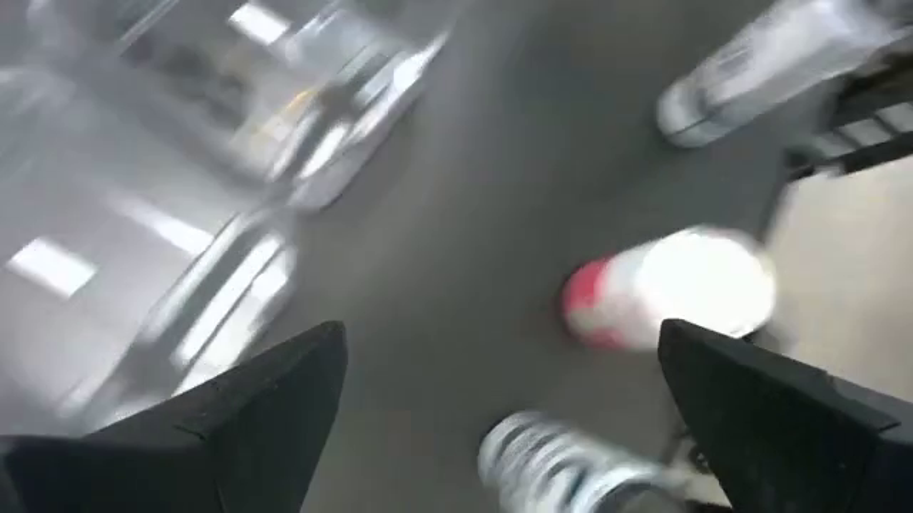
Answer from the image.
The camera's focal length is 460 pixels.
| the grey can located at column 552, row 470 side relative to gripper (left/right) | right |
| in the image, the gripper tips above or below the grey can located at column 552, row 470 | above |
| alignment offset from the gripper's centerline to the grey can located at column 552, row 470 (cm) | 3.0 right; 10.1 down |
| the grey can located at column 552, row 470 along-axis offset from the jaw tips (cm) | 6.3 |
